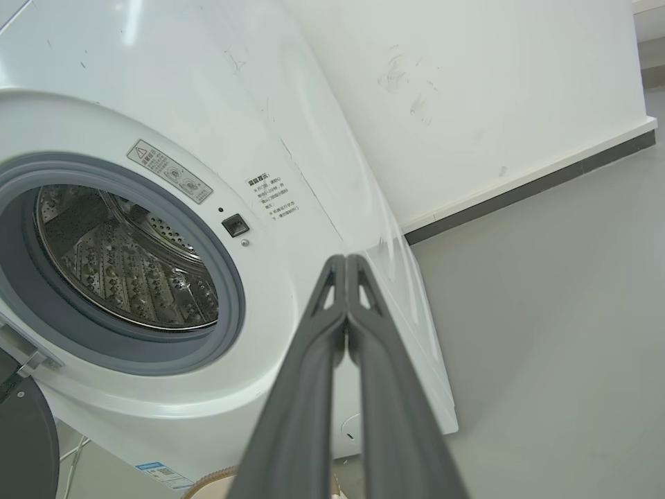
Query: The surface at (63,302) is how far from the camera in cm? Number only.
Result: 53.0
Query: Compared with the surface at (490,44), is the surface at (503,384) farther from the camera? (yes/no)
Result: no
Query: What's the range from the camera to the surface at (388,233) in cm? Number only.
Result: 70.4
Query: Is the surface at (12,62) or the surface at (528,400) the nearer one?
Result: surface at (12,62)
